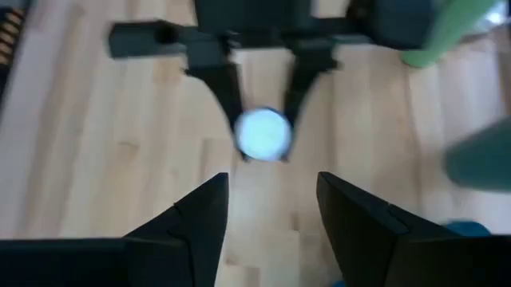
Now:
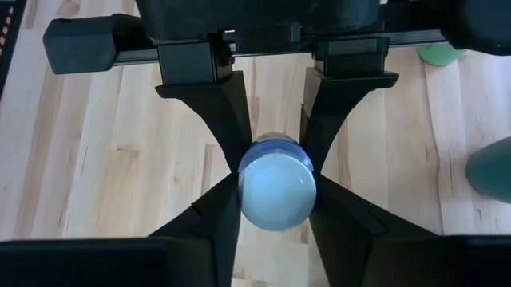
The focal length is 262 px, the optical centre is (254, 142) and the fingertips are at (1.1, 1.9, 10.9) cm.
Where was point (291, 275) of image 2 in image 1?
[282, 261]
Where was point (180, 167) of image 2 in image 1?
[178, 161]
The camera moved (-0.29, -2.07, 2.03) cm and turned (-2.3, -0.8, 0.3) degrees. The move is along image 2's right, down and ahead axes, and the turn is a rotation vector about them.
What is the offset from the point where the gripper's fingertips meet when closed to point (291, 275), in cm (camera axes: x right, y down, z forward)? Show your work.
Match in image 1: (282, 261)
Lens distortion: small
With the camera's turn undone = (282, 261) rotated by (2.3, 0.8, -0.3) degrees = (286, 249)
Disparity in y = 249 - 275 = -26 px
Pixels from centre = 249 - 142 = 107 px
Depth = (focal length * move down - pixels from centre * move ahead) / disparity = (262 * (-2.07) - 107 * 2.03) / (-26) = (-542.34 - 217.21) / (-26) = -759.55 / (-26) = 29.2 cm
Right of the camera = (x - centre x) * depth / focal length = (291 - 254) * 29.2 / 262 = 4.1 cm
Down from the camera = (y - centre y) * depth / focal length = (275 - 142) * 29.2 / 262 = 14.8 cm
From the fingertips = (right, down, depth) - fingertips = (4.1, 14.8, 29.2) - (1.1, 1.9, 10.9) = (3.0, 12.9, 18.3) cm
Is that point where the fingertips would close? no
